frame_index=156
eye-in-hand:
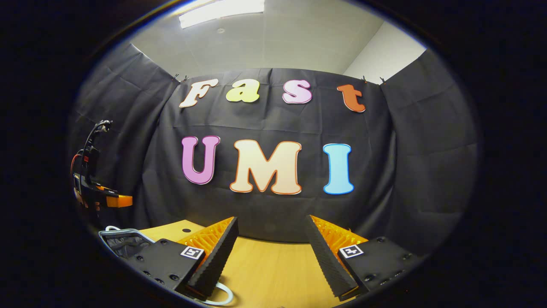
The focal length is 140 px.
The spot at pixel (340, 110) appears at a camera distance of eighty-one centimetres.
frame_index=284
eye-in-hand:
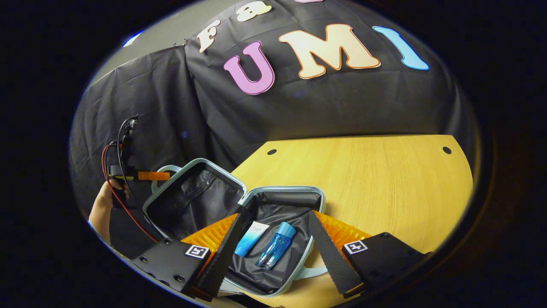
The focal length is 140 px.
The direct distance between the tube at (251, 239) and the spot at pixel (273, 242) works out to eight centimetres.
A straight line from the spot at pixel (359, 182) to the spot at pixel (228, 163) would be ninety-five centimetres long.
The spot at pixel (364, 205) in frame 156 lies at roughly seventy centimetres from the camera.
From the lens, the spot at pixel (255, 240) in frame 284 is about thirty-three centimetres away.
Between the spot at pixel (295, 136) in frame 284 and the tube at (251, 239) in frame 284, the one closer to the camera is the tube at (251, 239) in frame 284.
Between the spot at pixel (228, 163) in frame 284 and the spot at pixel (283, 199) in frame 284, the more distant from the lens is the spot at pixel (228, 163) in frame 284.
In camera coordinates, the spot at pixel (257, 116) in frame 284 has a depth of seventy-eight centimetres.
